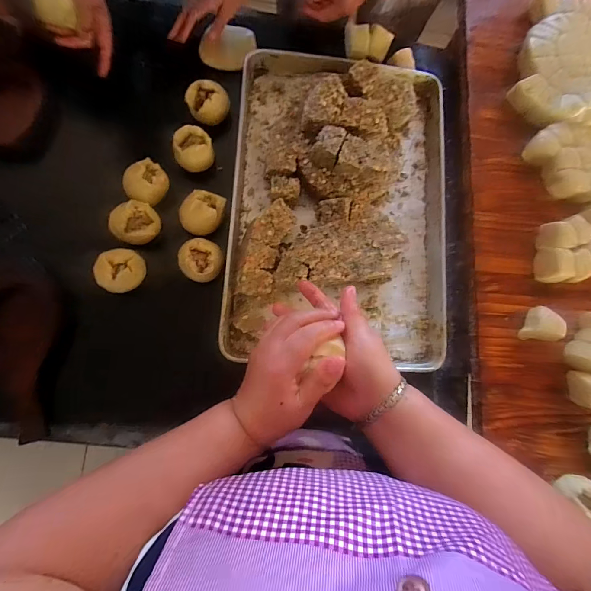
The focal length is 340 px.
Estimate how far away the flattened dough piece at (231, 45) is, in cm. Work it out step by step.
Endpoints: (198, 48), (256, 48)
Actual size ≈ 12.2 cm
Apparent size = 256 − 198 = 58 px
Depth = focal length × actual size ÷ apparent size = 340 × 12.2 ÷ 58 = 71.5 cm
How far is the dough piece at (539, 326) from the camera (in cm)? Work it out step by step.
Endpoints: (518, 331), (567, 331)
Actual size ≈ 9.1 cm
Apparent size = 567 − 518 = 49 px
Depth = focal length × actual size ÷ apparent size = 340 × 9.1 ÷ 49 = 63.1 cm
